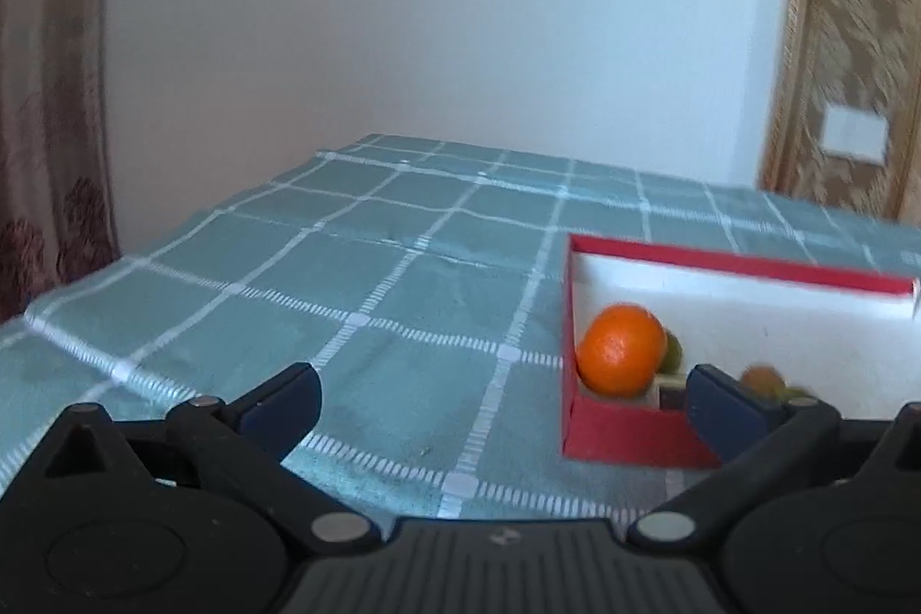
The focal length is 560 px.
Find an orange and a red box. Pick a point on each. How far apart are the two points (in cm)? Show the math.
Orange: at (624, 344), depth ≈ 22.5 cm
Red box: at (595, 429), depth ≈ 21.6 cm
Offset in the image plane ≈ 3.6 cm
Depth offset = 22.5 - 21.6 = 0.9 cm
Total distance = √(offset in the image plane² + depth offset²) = √(3.6² + 0.9²) = 3.7 cm
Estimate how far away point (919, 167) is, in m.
1.004
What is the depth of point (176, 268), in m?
0.339
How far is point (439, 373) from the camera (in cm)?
27.7
